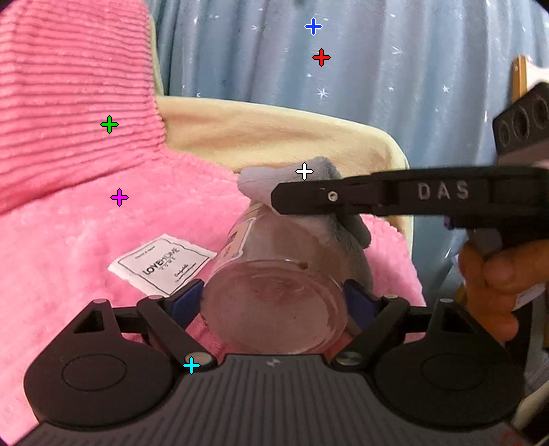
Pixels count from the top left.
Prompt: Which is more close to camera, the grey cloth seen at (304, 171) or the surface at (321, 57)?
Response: the grey cloth seen at (304, 171)

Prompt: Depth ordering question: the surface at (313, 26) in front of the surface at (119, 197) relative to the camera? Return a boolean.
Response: false

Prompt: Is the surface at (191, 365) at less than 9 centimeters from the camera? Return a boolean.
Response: true

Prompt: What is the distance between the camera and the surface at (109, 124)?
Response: 38.5 centimeters

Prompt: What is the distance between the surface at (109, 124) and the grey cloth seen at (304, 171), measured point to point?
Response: 43.6 centimeters

